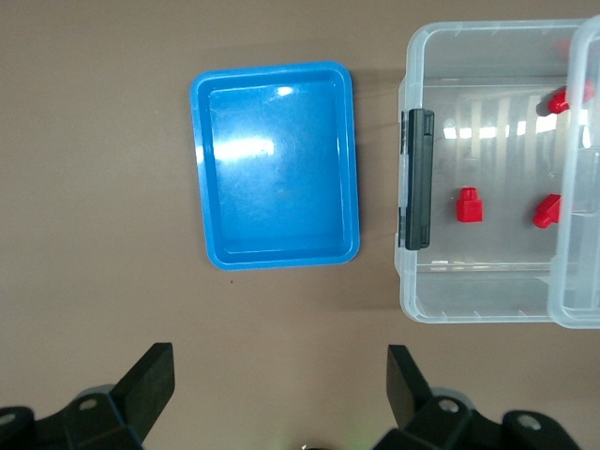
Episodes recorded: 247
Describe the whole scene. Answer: A shallow blue tray sits empty on a plain tan surface, next to a clear plastic container with a dark latch on its side. Some small red pieces are in the container, and black gripper parts show along the bottom edge.
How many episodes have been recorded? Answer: 247 episodes
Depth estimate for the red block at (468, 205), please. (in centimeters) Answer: 59.9 cm or so.
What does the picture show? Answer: It shows an empty blue tray beside a clear plastic container holding small red pieces, with black gripper parts at the bottom of the view.
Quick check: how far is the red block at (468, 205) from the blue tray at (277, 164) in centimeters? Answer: About 32.8 cm, straight-line.
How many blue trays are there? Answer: There is one blue tray.
